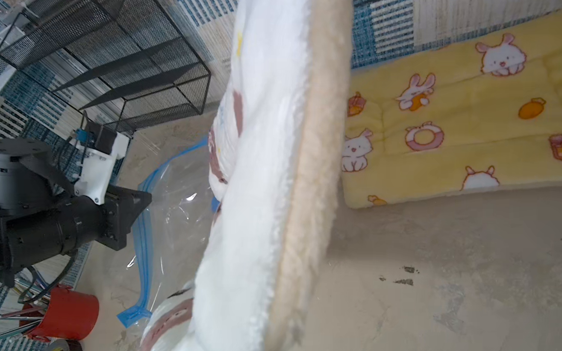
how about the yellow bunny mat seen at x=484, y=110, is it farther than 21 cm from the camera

yes

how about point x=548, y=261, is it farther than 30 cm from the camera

yes

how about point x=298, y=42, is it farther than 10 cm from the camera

no

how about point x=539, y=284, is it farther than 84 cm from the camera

no

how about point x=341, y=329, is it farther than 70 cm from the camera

no

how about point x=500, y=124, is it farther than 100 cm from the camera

no

